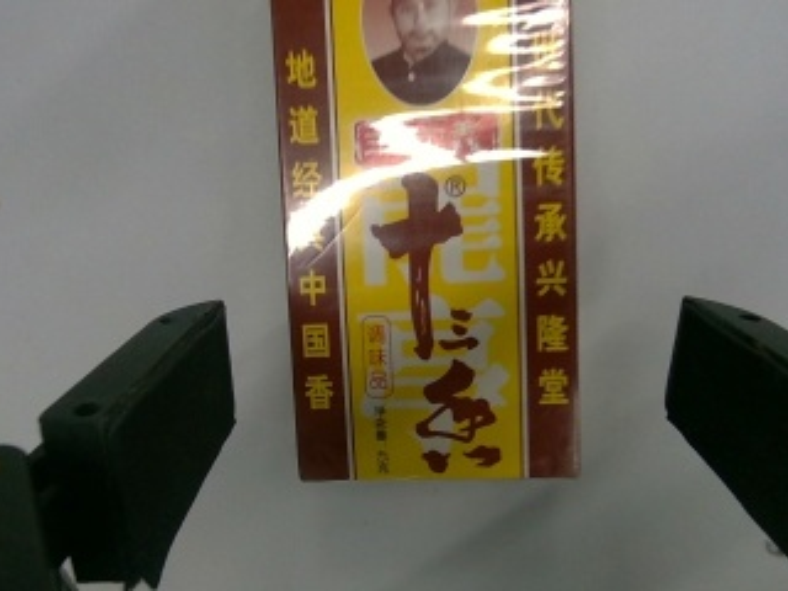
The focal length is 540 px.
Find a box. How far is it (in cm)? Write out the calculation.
Position in the image: (427, 158)
Endpoints: (286, 242), (574, 234)
Size in pixels = √((574 − 286)² + (242 − 234)²) = 288 px
True size ≈ 5.7 cm
Distance = focal length × true size ÷ size in pixels = 540 × 5.7 ÷ 288 = 10.7 cm
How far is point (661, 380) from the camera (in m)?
0.127
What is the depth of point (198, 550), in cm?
14.2
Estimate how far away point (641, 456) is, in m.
0.130
